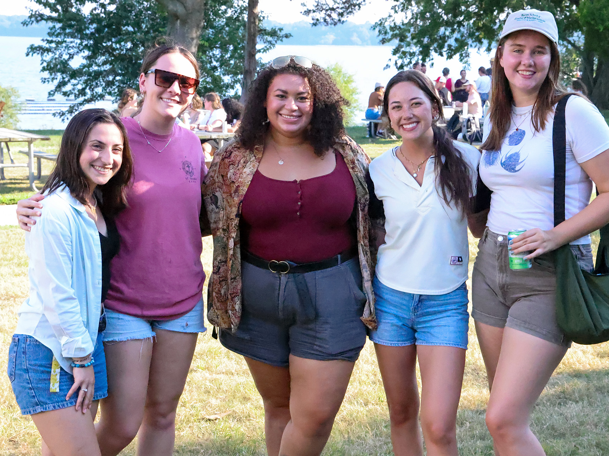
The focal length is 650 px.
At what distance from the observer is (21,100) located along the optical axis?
48.2m

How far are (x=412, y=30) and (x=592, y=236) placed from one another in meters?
25.5

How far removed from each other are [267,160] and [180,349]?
1.00 meters

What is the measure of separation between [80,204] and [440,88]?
63.0 ft

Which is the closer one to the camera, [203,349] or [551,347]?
[551,347]

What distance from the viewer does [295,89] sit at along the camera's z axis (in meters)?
3.15

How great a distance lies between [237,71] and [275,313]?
26166 mm

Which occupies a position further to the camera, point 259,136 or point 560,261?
point 259,136

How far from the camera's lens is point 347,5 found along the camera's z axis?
2459 centimetres

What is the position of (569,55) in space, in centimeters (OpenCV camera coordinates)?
(1883, -1226, 4582)

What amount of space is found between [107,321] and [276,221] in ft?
2.90

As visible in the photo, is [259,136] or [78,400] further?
[259,136]

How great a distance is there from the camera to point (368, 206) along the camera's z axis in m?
3.24

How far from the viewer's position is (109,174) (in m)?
2.75

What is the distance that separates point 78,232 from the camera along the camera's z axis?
103 inches

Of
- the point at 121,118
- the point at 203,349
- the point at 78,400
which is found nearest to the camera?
the point at 78,400

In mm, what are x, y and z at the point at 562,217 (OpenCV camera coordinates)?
(1084, -43, 2706)

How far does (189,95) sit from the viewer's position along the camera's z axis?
3167 mm

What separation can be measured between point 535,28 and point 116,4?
2615cm

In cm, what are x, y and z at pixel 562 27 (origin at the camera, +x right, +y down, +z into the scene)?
(1141, -891, 2857)

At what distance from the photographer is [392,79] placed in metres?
3.21

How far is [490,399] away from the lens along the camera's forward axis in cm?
275

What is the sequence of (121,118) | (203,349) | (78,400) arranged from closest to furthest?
(78,400)
(121,118)
(203,349)
